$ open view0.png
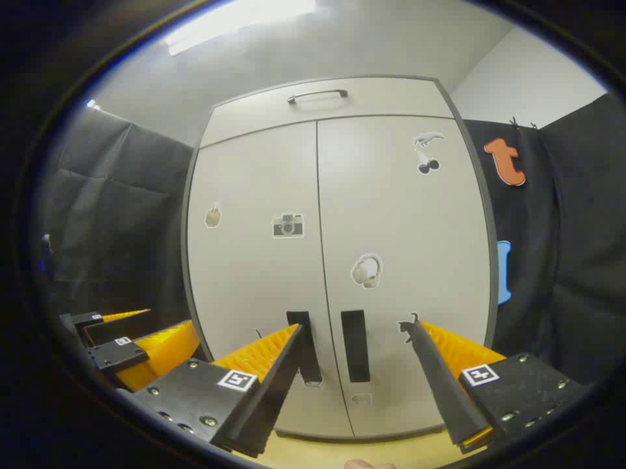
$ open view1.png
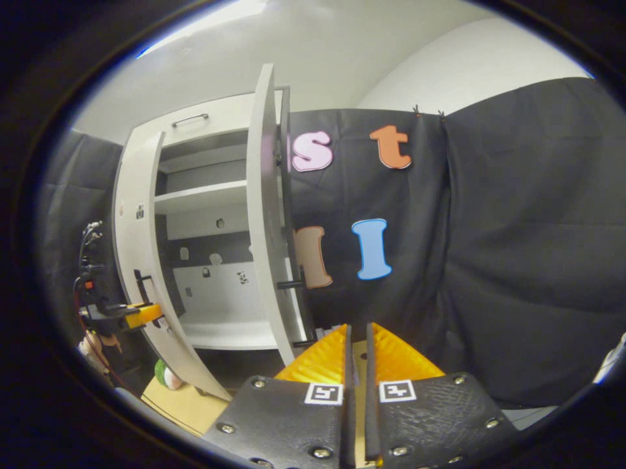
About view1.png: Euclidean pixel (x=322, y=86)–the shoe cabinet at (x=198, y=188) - 264 centimeters
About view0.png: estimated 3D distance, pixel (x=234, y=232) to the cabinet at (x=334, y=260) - 16 centimeters
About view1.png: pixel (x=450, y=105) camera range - 84 centimeters
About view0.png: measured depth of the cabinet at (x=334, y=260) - 26 centimeters
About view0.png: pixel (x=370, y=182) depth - 26 centimeters
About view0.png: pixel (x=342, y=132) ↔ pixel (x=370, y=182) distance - 11 centimeters
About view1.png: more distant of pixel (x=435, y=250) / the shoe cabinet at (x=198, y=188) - Pixel (x=435, y=250)
